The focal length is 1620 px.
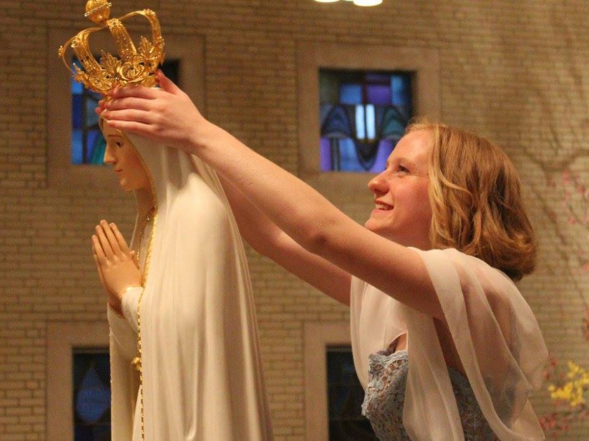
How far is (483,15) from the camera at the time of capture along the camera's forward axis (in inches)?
565

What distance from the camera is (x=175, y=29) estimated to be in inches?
507

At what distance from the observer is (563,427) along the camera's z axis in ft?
45.9

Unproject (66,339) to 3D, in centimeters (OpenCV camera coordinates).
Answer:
(-171, 89, 1211)

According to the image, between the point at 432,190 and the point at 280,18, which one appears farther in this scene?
the point at 280,18

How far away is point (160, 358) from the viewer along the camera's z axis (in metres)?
4.00

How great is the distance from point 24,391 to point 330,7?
4.19 meters

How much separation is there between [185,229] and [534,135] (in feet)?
35.2

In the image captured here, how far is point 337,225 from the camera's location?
3714 millimetres

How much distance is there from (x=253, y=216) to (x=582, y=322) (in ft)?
32.8

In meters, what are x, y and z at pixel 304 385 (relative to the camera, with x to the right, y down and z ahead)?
(0.08, 1.31, 12.81)

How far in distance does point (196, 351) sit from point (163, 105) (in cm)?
61

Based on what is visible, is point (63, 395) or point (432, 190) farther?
point (63, 395)

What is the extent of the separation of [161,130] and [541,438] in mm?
1250

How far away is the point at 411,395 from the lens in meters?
3.98

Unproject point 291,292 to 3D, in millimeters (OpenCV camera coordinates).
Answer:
(-21, 577, 12909)

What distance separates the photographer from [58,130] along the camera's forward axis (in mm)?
12449

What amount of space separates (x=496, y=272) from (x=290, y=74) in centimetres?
951

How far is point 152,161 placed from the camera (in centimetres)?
429

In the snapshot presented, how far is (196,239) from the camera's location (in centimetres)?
401

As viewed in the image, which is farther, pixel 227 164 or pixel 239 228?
pixel 239 228

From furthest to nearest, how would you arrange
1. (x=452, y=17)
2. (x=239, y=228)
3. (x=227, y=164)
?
(x=452, y=17) > (x=239, y=228) > (x=227, y=164)

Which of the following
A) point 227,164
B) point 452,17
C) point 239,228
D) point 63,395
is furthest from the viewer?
point 452,17
